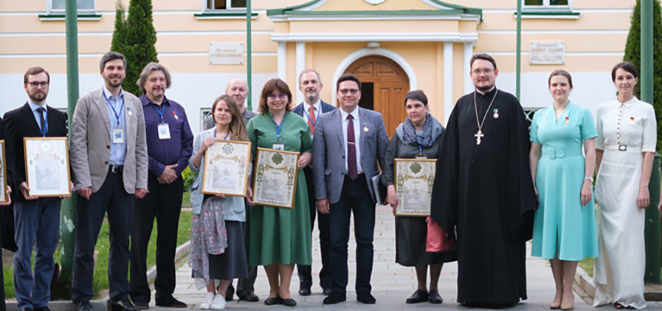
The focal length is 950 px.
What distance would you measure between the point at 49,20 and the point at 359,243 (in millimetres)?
12037

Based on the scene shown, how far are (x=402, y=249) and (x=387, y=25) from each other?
9.12 meters

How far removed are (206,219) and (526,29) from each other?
437 inches

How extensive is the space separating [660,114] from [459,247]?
32.4 ft

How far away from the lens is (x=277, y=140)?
8.22 meters

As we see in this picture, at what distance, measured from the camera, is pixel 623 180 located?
7.75 metres

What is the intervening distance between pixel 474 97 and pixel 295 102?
350 inches

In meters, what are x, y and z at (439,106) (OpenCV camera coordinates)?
(1.95, -0.89, 17.06)

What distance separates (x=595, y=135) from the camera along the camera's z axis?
7751 millimetres

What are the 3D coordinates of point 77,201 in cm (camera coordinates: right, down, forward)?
(-205, 37, 780)

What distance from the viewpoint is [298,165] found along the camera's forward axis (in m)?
8.20

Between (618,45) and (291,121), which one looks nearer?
(291,121)

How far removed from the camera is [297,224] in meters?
8.19

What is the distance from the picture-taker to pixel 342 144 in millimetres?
8250

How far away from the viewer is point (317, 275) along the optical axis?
10140mm

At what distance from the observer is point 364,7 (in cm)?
1692

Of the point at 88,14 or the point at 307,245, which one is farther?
the point at 88,14

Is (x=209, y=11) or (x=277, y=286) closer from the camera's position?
(x=277, y=286)

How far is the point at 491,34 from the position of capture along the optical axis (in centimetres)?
1767

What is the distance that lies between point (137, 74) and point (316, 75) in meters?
9.24

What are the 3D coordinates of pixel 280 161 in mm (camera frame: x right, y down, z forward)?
(-424, 50, 8096)
